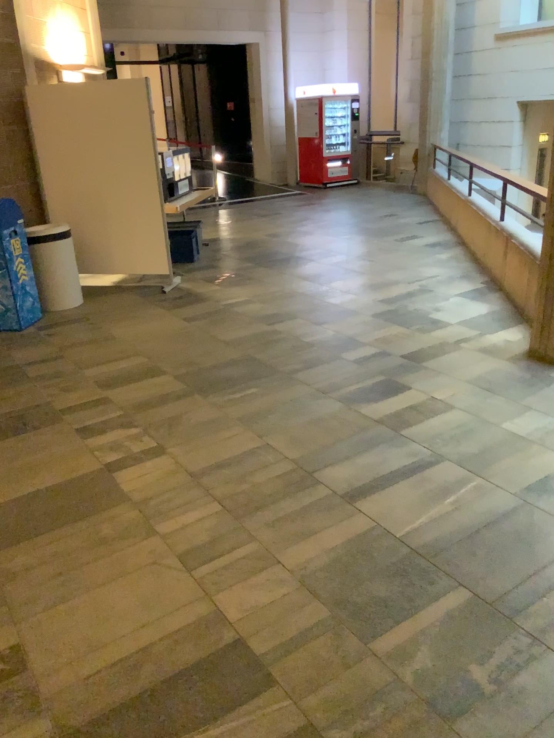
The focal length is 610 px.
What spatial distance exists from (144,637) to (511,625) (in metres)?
1.20

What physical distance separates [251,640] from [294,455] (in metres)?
1.16

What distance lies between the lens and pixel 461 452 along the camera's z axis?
3.00 metres

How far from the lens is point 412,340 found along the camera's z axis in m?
4.45

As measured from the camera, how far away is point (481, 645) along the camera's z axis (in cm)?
193

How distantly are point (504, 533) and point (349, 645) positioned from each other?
845 mm

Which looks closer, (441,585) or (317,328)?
(441,585)

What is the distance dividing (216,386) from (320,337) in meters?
1.09

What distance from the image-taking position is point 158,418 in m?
3.50

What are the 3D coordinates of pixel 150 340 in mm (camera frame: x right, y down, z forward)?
(-976, -161, 4758)

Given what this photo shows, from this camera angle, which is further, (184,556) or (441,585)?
(184,556)

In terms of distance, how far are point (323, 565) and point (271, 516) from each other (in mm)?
383

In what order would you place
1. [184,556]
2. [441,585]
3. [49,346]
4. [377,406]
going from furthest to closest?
[49,346] → [377,406] → [184,556] → [441,585]

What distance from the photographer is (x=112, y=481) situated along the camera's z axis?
2916mm

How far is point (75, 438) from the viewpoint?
3334 mm

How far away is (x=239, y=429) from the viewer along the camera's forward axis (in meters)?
3.33

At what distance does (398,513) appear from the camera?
2.58 m

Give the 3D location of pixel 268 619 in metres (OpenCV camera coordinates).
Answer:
(-0.03, 0.88, 2.07)

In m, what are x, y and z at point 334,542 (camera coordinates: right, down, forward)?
(0.23, 0.72, 2.43)

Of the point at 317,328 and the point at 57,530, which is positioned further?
the point at 317,328

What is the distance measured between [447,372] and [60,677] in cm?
281

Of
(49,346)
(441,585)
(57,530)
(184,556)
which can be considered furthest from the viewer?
(49,346)

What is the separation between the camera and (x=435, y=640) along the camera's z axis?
1.95m
